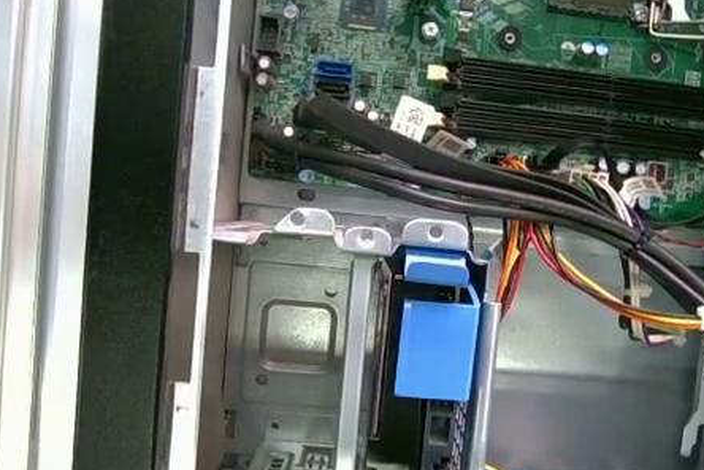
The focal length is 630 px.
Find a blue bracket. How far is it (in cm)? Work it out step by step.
Location: (438, 350)
Opposite edges: (433, 399), (445, 251)
Size in the image = √((445 − 433)² + (399 − 251)²) = 148 px
Physical size ≈ 4.0 cm
Distance = focal length × physical size ÷ size in the image = 630 × 4.0 ÷ 148 = 17.0 cm
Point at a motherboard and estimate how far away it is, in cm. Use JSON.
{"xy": [465, 3], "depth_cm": 30.1}
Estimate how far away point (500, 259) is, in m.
0.262
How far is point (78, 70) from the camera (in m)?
0.305
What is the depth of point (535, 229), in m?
0.255
